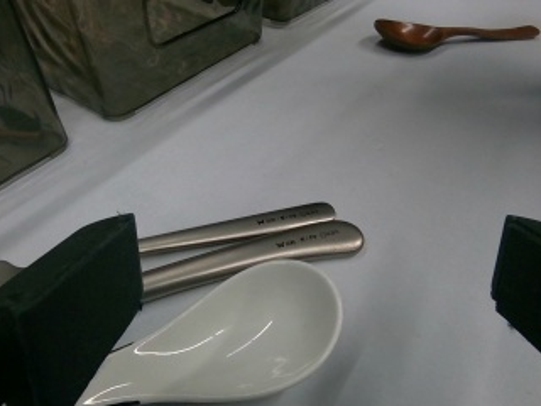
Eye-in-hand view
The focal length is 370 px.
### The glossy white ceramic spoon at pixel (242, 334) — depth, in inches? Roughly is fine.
about 5 in

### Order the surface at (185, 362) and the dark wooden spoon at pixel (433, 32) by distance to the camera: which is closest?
the surface at (185, 362)

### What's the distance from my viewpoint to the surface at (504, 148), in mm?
about 224 mm

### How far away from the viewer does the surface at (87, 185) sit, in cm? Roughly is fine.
about 18 cm

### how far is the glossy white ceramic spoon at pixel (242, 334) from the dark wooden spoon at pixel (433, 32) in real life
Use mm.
about 293 mm

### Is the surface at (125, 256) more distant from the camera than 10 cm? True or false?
false

